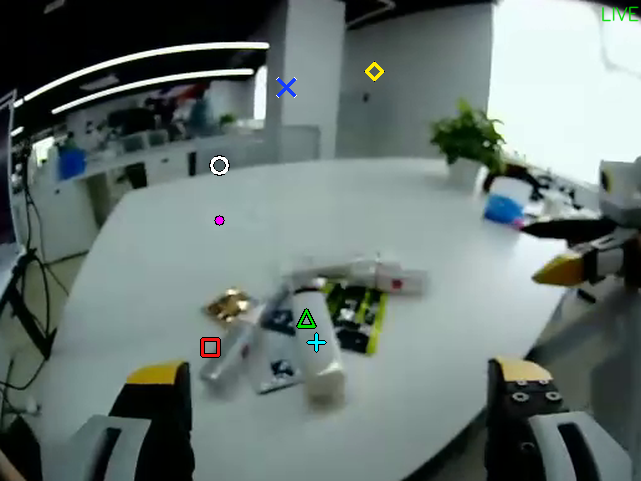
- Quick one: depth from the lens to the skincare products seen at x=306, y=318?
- Estimated at 10.7 in.
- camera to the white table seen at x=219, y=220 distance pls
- 23.9 in or so.
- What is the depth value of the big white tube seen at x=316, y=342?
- Somewhere near 9.6 in.
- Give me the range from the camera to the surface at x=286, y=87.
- 93.9 in, roughly.
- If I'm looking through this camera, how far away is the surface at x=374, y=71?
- About 109.1 in.
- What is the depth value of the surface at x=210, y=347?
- Estimated at 10.8 in.
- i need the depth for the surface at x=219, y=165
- The surface at x=219, y=165 sits about 49.2 in away.
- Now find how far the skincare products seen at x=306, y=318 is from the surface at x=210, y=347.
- About 4.8 in apart.
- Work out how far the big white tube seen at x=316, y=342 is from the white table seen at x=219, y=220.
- 18.1 in
